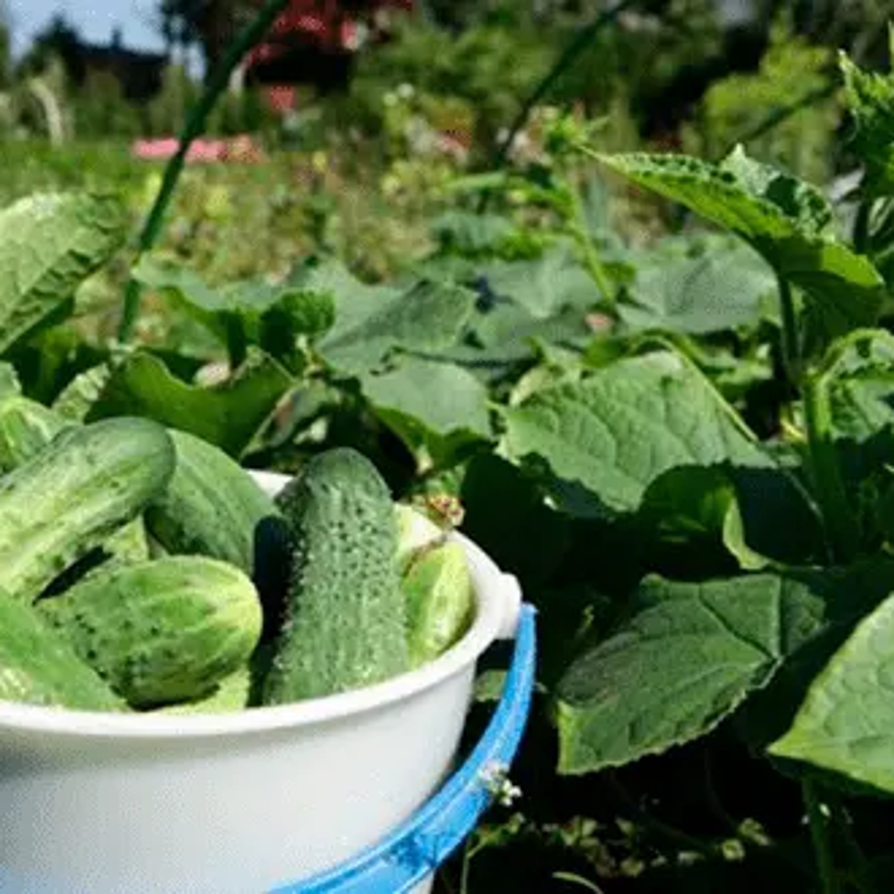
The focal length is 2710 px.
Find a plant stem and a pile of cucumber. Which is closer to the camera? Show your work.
Plant stem: pixel (816, 434), depth: about 99.9 cm
Pile of cucumber: pixel (136, 572), depth: about 88.2 cm
Depths: 88.2 < 99.9
Closer to the camera: pile of cucumber
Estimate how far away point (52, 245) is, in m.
1.207
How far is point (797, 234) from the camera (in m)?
0.932
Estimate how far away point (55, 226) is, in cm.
120.8
